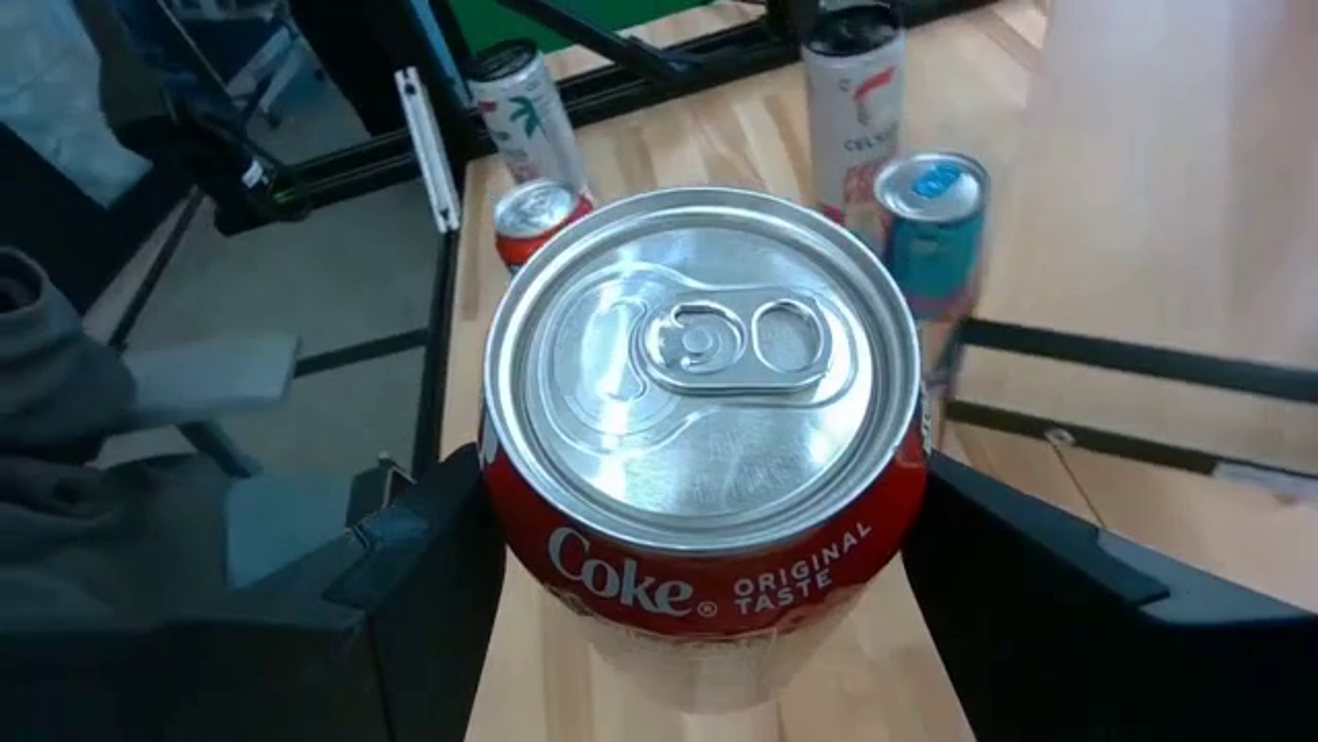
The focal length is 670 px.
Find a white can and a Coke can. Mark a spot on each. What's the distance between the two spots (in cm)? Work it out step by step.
White can: at (853, 50), depth ≈ 36.5 cm
Coke can: at (707, 442), depth ≈ 8.1 cm
Offset in the image plane ≈ 20.9 cm
Depth offset = 36.5 − 8.1 = 28.4 cm
Straight-line distance = √(offset in the image plane² + depth offset²) = √(20.9² + 28.4²) = 35.3 cm
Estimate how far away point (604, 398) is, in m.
0.085
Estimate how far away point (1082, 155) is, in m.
0.283
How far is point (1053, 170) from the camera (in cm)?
28.2
